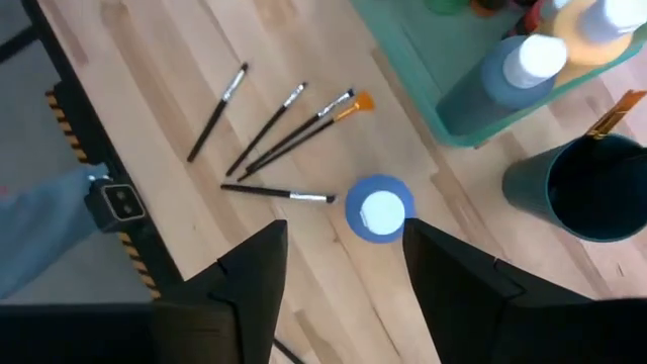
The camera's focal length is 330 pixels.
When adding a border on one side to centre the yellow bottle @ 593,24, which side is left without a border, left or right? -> left
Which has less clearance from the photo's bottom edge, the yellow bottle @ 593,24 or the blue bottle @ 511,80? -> the blue bottle
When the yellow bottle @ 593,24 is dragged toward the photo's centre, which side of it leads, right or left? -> left
